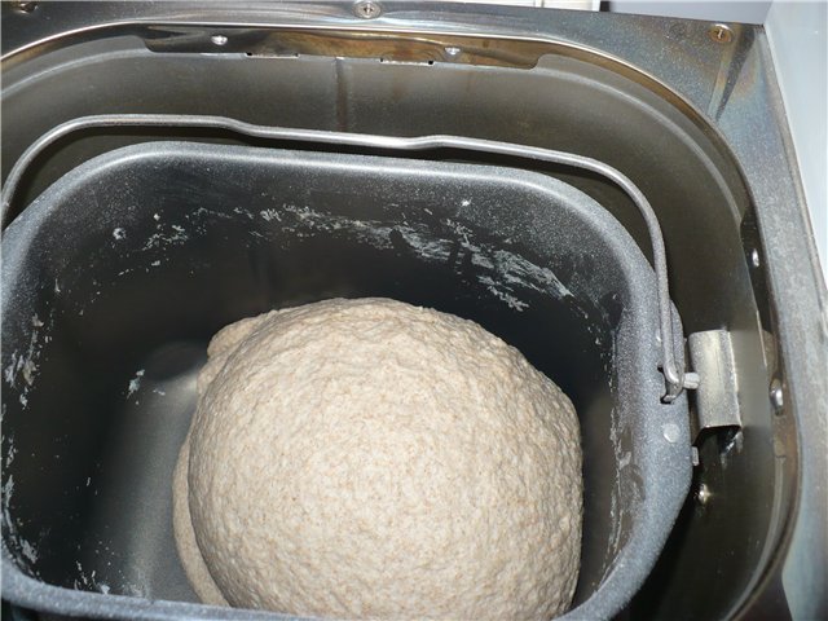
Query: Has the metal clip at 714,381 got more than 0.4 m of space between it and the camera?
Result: no
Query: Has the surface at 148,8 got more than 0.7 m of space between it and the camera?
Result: no
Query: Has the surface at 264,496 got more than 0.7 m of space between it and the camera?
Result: no
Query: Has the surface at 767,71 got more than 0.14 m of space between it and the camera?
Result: yes
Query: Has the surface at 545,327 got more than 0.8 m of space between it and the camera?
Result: no
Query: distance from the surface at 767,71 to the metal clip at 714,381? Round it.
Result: 9 cm
